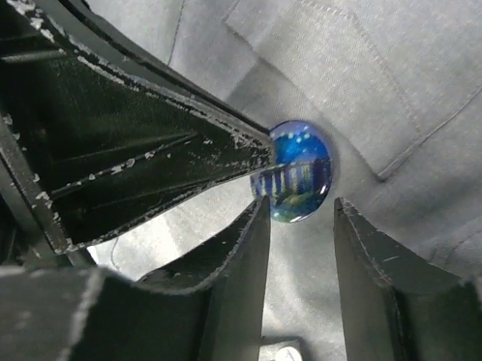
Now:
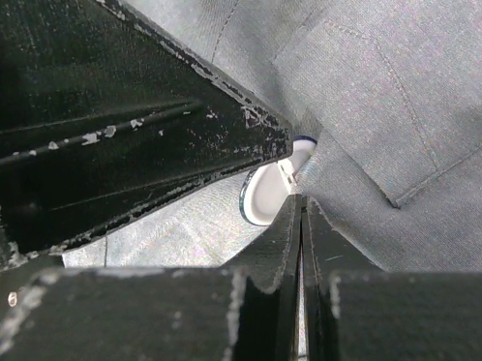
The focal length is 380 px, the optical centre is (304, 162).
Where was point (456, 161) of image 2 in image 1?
[440, 123]
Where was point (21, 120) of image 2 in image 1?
moved
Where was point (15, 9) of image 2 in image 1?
moved
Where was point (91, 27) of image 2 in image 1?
moved
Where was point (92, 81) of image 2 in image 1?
moved
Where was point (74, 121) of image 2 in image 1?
moved
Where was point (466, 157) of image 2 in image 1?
[450, 118]
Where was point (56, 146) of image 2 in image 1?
moved
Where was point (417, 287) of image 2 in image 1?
on the gripper
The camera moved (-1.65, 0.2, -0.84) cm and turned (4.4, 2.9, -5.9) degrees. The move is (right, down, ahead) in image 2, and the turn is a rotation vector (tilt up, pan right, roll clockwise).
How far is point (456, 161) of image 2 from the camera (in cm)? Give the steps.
Same point in image 1: (440, 123)
Lens distortion: small
Corrected for the turn = (440, 123) rotated by (-4.4, -2.9, 5.9) degrees = (420, 166)
Parallax in x = 420 - 456 = -36 px
Pixels from centre = 420 - 304 = 116 px
Depth = (focal length * move right - pixels from centre * move ahead) / parallax = (380 * (-1.65) - 116 * (-0.84)) / (-36) = (-627 - (-97.44)) / (-36) = -529.56 / (-36) = 14.7 cm
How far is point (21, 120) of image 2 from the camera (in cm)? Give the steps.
Same point in image 1: it moved, so can't triangulate
Depth ~ 8.2 cm
